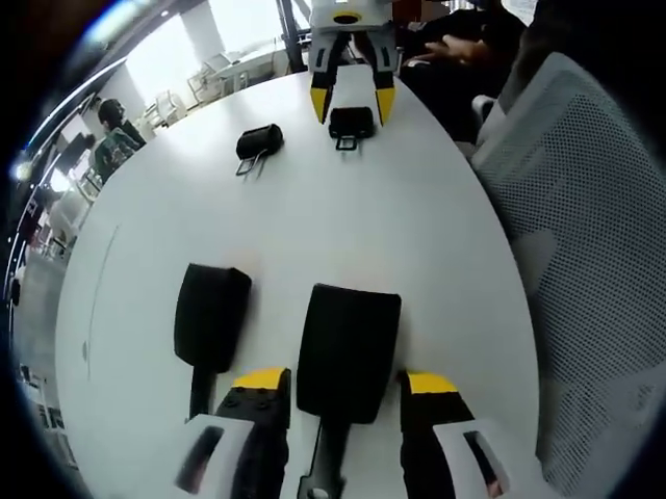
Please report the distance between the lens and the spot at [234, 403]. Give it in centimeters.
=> The depth is 6.4 cm.
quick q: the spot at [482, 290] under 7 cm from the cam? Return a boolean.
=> False
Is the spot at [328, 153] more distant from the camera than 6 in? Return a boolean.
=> True
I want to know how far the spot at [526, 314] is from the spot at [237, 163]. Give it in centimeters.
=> approx 32.9 cm
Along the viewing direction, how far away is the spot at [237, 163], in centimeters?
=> Approximately 22.5 cm.
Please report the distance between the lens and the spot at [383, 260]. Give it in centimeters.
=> The camera is 15.5 cm from the spot at [383, 260].
